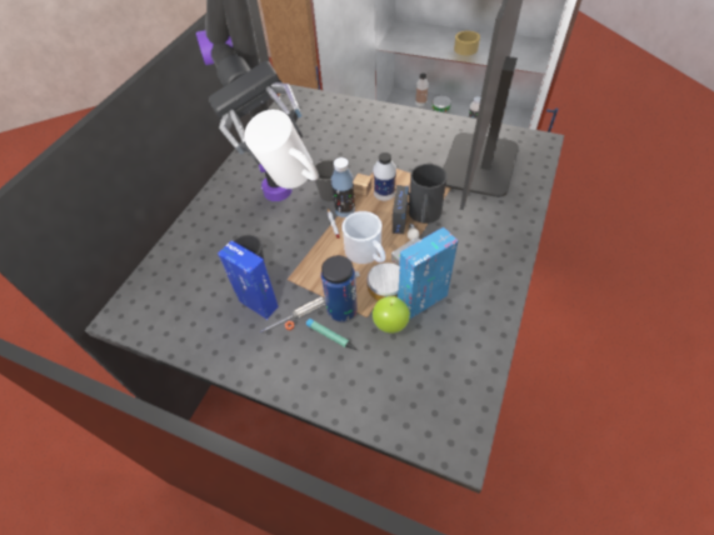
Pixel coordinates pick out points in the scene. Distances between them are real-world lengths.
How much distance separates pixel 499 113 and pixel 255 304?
27.27 inches

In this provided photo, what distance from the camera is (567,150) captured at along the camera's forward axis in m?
2.412

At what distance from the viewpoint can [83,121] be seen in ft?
3.066

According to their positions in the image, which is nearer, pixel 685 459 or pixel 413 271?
pixel 413 271

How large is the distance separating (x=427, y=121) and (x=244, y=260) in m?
0.764

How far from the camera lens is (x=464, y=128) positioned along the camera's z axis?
4.415ft

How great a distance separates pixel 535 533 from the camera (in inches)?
54.94

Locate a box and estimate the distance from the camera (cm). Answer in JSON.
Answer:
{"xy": [427, 271], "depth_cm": 87.4}

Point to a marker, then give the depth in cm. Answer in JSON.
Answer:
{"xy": [330, 334], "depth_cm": 94.4}

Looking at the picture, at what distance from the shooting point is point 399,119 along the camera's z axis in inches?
54.51

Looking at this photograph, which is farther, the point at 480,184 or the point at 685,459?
the point at 685,459

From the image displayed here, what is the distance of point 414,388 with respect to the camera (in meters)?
0.884

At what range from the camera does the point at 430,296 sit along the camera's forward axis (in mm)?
959

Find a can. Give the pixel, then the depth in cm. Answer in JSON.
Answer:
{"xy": [383, 281], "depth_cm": 98.9}

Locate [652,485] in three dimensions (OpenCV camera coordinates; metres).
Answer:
(0.903, 0.669, 1.463)

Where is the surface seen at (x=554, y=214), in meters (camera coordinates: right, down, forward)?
(0.889, -0.239, 2.155)

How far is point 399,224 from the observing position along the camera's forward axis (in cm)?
108.5

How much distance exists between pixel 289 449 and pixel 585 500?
93.5 centimetres

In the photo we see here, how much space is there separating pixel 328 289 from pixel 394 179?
39.0cm

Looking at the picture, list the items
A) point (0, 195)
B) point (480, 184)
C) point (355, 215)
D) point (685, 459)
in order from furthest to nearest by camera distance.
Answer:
point (685, 459)
point (480, 184)
point (355, 215)
point (0, 195)

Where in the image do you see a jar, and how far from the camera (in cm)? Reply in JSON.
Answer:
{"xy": [339, 288], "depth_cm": 87.1}
